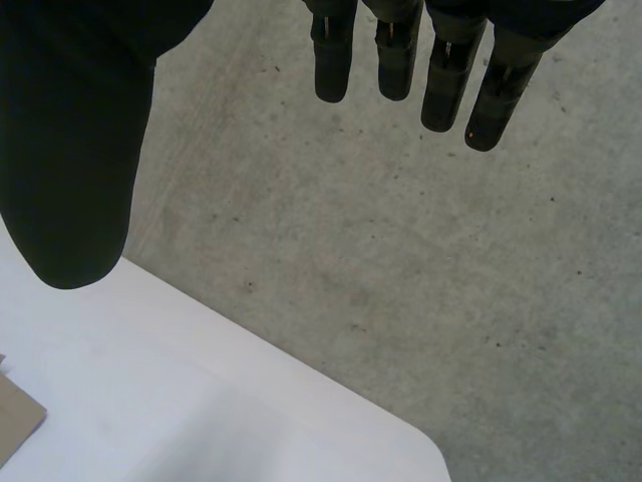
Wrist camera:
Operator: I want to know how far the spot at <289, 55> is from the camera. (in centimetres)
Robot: About 64.7 centimeters.
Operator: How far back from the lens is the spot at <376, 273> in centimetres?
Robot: About 68.5 centimeters.
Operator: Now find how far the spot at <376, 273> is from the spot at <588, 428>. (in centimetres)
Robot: About 46.4 centimeters.
